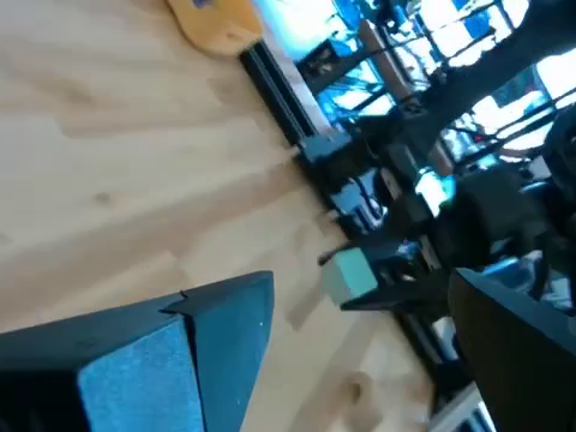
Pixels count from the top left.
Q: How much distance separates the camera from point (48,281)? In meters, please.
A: I'd say 0.251 m.
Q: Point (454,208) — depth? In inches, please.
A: About 10.9 in.
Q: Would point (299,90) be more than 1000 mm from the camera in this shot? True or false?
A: false
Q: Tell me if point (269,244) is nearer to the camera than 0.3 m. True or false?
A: false
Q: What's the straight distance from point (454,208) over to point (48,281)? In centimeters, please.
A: approx 27.3 cm
